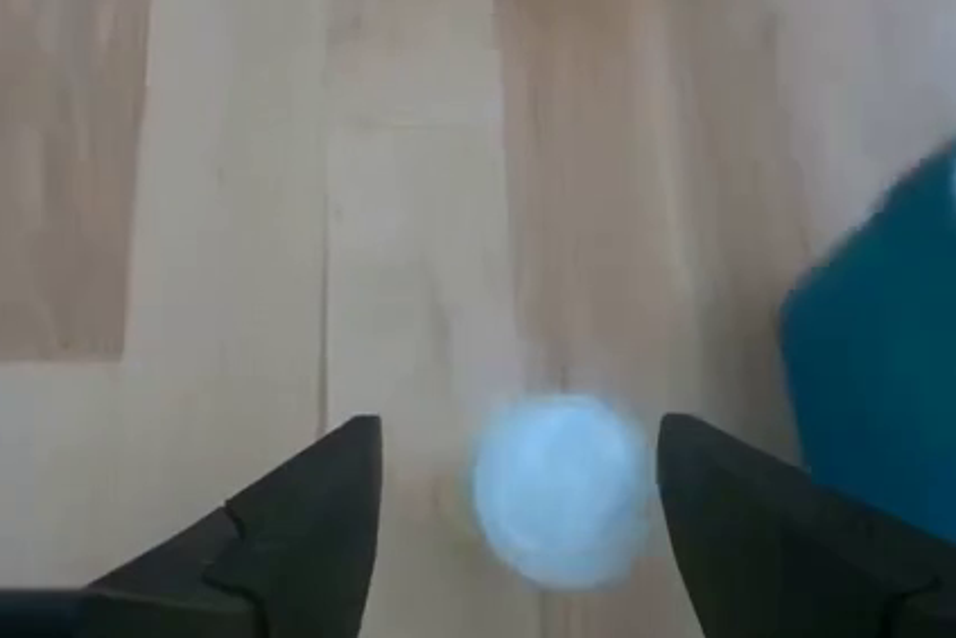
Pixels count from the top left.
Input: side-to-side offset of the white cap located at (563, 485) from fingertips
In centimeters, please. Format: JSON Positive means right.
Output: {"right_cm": 0.4}
